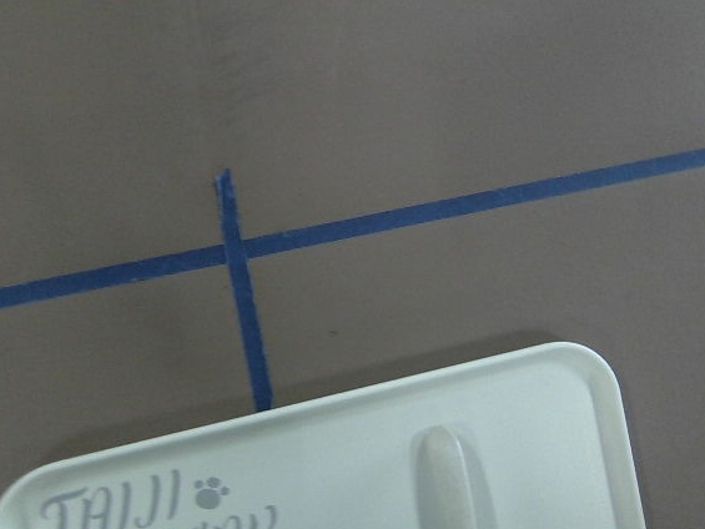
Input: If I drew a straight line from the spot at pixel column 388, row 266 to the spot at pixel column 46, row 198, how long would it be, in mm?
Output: 135
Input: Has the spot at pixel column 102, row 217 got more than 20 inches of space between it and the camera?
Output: No.
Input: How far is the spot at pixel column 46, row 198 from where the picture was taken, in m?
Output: 0.218
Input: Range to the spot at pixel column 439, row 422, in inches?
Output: 9.5
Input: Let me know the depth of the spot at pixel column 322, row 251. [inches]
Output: 9.2
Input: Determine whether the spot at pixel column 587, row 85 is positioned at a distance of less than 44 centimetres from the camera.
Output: Yes.
